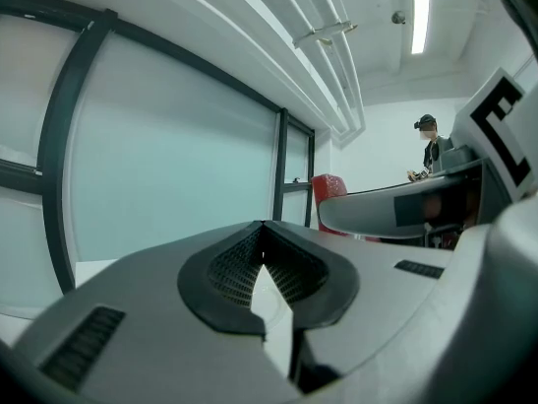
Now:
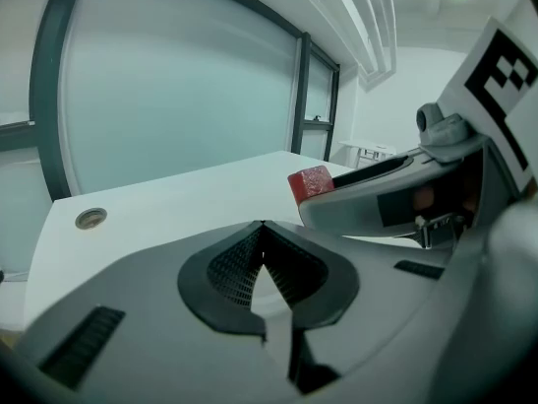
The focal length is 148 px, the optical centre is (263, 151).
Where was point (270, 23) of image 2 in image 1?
[254, 102]
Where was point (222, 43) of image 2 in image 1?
[214, 123]
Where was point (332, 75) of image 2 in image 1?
[308, 139]
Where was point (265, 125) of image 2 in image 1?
[248, 192]
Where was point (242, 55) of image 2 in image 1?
[230, 132]
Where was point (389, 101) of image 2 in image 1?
[362, 155]
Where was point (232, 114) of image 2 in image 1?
[219, 184]
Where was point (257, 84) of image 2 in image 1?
[242, 156]
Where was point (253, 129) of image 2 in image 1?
[237, 196]
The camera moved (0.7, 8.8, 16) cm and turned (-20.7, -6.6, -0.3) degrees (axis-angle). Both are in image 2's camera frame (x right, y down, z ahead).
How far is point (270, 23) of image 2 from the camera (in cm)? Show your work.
Match in image 1: (254, 102)
Lens distortion: too large to triangulate
Depth ≈ 97.4 cm
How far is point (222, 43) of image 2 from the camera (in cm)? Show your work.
Match in image 1: (214, 123)
Lens distortion: too large to triangulate
Depth ≈ 78.4 cm
